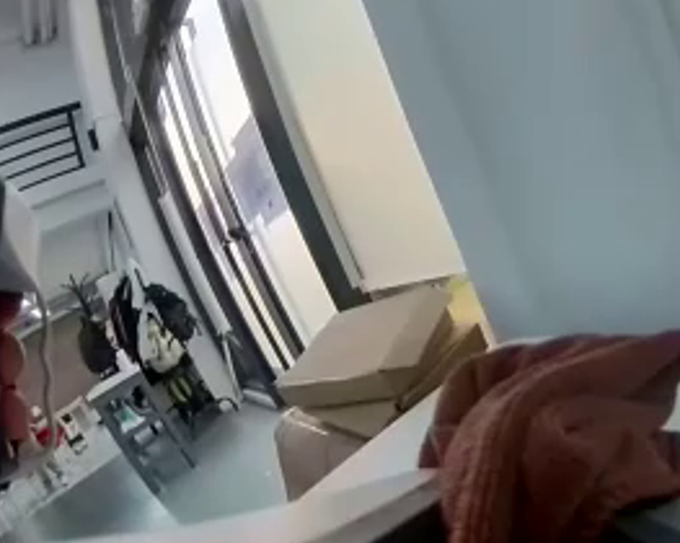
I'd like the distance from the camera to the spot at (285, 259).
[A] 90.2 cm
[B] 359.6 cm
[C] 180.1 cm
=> C
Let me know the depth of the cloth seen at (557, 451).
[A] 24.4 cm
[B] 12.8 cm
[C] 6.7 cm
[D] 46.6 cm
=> C
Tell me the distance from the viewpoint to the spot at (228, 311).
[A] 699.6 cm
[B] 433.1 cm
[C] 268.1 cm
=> C
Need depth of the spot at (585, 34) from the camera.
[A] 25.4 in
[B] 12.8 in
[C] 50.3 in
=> B
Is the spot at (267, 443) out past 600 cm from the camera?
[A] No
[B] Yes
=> A
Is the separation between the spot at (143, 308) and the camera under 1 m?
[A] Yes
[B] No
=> B
